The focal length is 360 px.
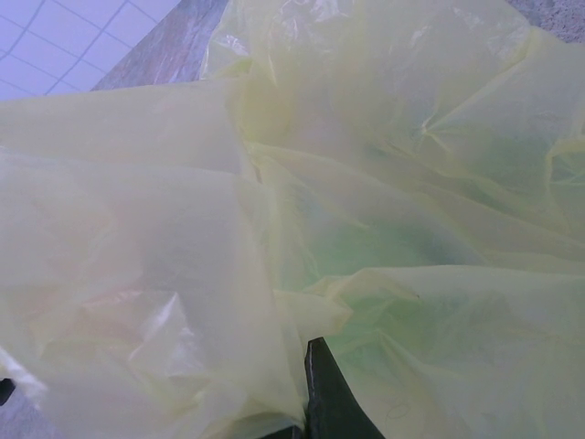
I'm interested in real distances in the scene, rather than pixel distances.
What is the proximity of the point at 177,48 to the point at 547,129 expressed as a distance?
1.318 ft

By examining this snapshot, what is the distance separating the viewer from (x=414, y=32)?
0.22 metres

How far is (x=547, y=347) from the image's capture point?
144 millimetres

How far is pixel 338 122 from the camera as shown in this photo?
24.0 cm

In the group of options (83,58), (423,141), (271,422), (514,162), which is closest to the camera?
(271,422)

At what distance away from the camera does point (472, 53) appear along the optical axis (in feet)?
0.63

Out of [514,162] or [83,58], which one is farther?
[83,58]

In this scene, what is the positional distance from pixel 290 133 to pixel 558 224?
0.547 ft

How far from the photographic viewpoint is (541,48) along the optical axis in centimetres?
17.6

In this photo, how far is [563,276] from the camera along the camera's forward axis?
0.15m

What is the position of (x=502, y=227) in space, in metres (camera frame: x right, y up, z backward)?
(0.098, -0.003, -0.168)

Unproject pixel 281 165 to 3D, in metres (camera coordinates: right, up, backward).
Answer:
(-0.009, 0.035, -0.235)

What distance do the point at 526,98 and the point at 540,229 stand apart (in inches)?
2.53

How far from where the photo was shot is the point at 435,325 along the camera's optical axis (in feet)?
0.55

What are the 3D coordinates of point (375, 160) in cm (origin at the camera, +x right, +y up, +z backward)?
(4.8, 3.6, -21.8)

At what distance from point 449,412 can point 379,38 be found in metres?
0.21

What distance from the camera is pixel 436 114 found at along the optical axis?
0.649ft

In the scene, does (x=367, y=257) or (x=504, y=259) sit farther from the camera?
(x=367, y=257)

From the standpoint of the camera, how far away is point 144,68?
0.47 m

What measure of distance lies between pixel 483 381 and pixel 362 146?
0.14 metres

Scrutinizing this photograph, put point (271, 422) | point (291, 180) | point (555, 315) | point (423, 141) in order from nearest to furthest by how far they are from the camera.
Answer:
point (271, 422) → point (555, 315) → point (423, 141) → point (291, 180)

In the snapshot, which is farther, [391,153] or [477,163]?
[391,153]

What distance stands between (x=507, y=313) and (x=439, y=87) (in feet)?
0.41
